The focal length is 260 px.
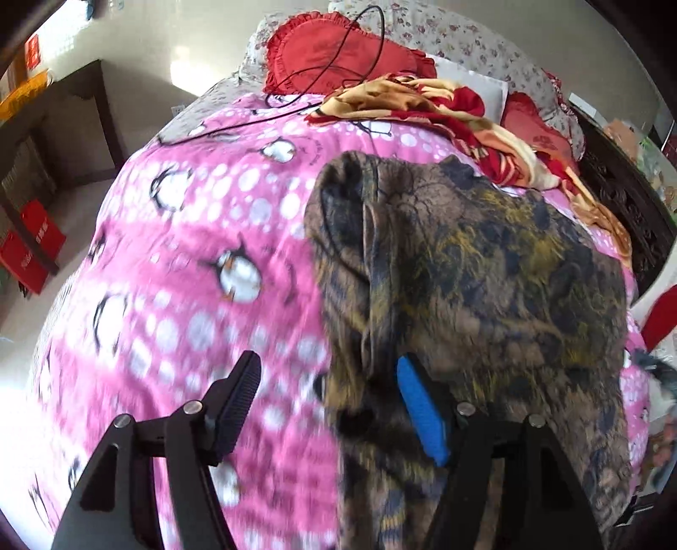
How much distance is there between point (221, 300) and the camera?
163 millimetres

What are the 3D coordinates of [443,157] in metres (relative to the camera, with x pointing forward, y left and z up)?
(0.239, -0.129, 0.146)

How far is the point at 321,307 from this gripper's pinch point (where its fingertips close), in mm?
55

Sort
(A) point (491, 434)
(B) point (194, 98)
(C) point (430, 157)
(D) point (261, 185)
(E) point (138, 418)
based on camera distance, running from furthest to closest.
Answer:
(B) point (194, 98) → (C) point (430, 157) → (D) point (261, 185) → (E) point (138, 418) → (A) point (491, 434)

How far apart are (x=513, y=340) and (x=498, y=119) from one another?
0.75 metres

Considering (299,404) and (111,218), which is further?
(111,218)

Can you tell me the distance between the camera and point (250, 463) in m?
0.13

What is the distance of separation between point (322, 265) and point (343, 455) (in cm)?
11.9

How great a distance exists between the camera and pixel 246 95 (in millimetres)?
424

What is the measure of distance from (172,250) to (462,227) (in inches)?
8.94

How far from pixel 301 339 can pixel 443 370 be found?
99 millimetres

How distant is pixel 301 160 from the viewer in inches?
8.56

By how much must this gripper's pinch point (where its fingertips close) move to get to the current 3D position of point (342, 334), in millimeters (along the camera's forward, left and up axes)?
(24, -9, 8)

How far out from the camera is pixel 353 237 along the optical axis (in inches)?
6.36

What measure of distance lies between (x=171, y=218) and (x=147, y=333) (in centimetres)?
11.7

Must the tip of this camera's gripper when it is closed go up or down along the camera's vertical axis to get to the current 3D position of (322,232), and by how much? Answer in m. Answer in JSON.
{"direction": "up", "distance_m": 0.071}

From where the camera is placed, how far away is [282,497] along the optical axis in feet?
0.39

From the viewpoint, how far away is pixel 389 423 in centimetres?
13.7

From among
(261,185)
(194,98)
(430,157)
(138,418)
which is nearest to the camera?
(138,418)

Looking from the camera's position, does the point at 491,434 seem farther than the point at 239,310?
No

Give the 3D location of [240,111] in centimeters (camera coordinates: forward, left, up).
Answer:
(34.5, 14.6, 30.1)

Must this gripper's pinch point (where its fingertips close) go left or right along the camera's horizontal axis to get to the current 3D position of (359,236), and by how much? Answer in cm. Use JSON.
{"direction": "right", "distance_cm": 2.1}

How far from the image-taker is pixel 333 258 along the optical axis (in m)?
0.16

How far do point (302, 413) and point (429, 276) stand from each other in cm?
12.8

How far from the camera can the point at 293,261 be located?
190 millimetres

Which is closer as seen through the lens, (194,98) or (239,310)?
(239,310)

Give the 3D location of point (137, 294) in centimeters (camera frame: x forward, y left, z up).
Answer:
(15.1, 13.7, -0.4)
